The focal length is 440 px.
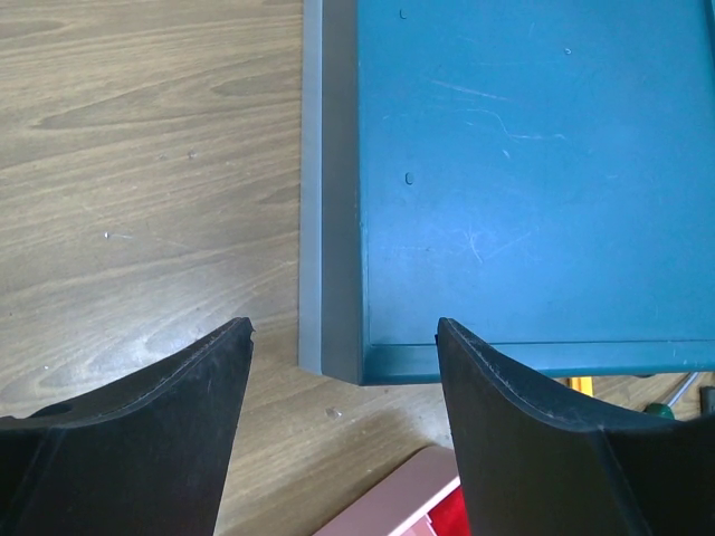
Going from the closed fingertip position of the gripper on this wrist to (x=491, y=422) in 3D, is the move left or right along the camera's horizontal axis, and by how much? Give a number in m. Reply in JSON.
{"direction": "right", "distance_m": 0.034}

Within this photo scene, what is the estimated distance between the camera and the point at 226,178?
1.065ft

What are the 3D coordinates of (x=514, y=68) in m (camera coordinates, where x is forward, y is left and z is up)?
(0.211, -0.075, 0.100)

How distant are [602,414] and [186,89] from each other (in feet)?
1.142

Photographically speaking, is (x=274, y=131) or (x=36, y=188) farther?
(x=274, y=131)

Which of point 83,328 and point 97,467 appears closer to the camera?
point 97,467

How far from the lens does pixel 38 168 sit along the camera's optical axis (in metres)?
0.291

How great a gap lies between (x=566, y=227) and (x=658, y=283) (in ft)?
0.189

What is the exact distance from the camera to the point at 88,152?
0.301 m

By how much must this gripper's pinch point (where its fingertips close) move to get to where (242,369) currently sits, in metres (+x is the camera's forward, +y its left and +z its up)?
(-0.009, 0.031, -0.012)

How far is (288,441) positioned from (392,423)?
78 millimetres

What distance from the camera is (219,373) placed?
0.117 m

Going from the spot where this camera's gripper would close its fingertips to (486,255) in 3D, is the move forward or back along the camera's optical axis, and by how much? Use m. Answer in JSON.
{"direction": "forward", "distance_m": 0.040}

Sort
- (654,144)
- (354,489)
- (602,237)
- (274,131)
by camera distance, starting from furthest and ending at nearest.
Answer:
(274,131) > (354,489) > (654,144) > (602,237)

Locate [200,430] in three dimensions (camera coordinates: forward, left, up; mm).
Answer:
(103, 38, -37)

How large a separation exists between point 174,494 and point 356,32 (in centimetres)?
18.7

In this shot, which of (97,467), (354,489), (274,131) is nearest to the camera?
(97,467)

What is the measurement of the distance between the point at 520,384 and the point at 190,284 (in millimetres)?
265

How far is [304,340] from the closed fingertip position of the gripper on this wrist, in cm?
16.1

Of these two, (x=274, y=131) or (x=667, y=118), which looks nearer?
(x=667, y=118)

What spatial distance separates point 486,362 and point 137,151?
0.986 ft

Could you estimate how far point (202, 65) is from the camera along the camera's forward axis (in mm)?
334

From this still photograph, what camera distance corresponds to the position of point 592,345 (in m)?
0.194

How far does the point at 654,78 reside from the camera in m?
0.238

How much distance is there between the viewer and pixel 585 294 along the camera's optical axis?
0.655 feet

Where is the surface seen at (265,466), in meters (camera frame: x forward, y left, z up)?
(0.299, 0.065, -0.133)

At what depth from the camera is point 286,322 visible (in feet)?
1.049
